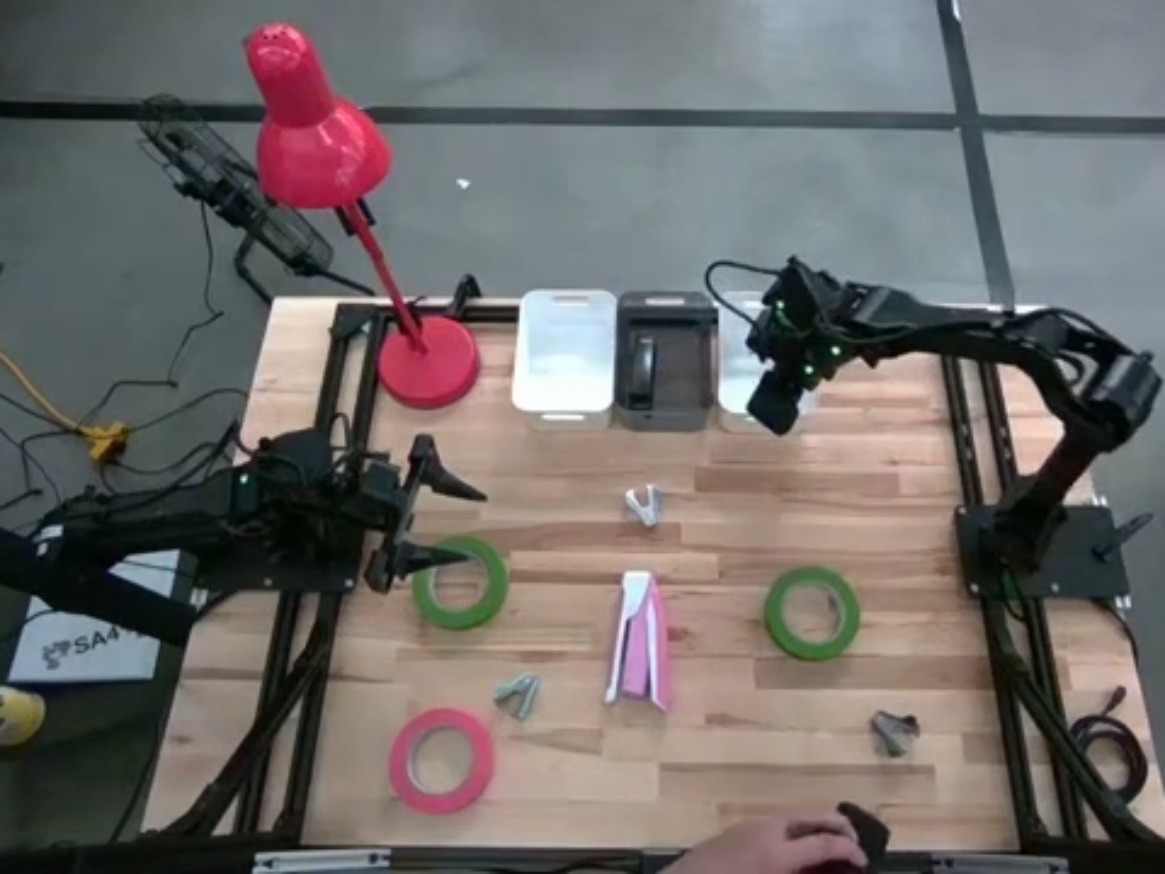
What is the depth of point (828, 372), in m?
0.952
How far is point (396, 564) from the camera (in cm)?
82.7
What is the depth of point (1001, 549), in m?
0.955
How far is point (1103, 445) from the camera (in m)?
0.718
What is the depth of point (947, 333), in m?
0.768
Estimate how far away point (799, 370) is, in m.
0.968
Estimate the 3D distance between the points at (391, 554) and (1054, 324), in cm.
70.2
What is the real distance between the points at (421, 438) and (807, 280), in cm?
47.8
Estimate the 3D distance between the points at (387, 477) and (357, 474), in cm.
7.0
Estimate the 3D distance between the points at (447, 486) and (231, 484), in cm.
23.1
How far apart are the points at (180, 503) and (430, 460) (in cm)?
27.2
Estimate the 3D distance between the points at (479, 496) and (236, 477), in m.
0.263
